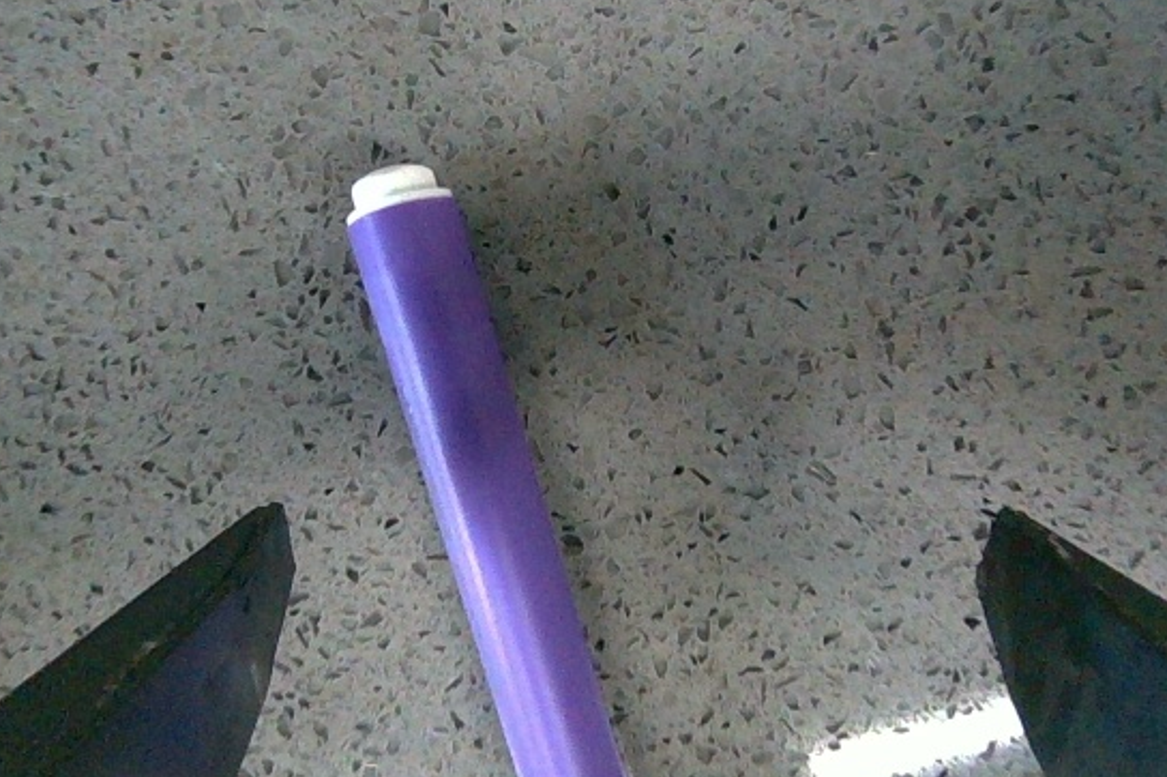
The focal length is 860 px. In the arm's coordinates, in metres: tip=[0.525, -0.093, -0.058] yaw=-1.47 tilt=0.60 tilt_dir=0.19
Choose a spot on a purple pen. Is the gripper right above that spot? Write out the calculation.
Purple pen: pixel (408, 232)
Where the gripper would land: (615, 518)
Offset right in the image ≈ -0.028 m
Offset up in the image ≈ 0.038 m
Image right, in the arm's axes = (cos(yaw), sin(yaw)) = (cos(-1.47), sin(-1.47)) = (0.101, -0.995)
Image up, in the arm's axes = (-sin(yaw), cos(yaw)) = (0.995, 0.101)
Move = offset right × image right + offset up × image up = -0.028 × (0.101, -0.995) + 0.038 × (0.995, 0.101) = (0.035, 0.032) m
Target = tip + move = (0.525, -0.093) + (0.035, 0.032) = (0.560, -0.061) m
Length of the move = √(0.035² + 0.032²) = 0.047 m
Lined up (within 0.02 m)? 0.047 ≥ 0.02, so no
